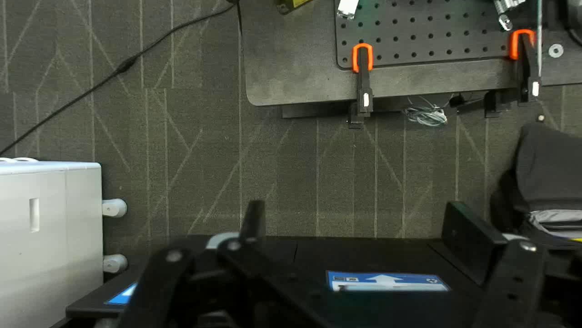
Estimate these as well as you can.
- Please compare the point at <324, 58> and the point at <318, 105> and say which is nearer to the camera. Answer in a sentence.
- The nearer one is the point at <324, 58>.
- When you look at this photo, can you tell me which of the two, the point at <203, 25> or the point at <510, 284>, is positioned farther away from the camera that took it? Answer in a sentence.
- The farther one is the point at <203, 25>.
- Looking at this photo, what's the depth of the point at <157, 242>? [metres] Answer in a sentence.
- It's roughly 1.38 metres from the lens.
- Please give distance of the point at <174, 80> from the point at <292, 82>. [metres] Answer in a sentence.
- That's roughly 0.99 metres.
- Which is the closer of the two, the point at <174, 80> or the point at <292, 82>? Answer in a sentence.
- It looks like the point at <292, 82> is nearer.
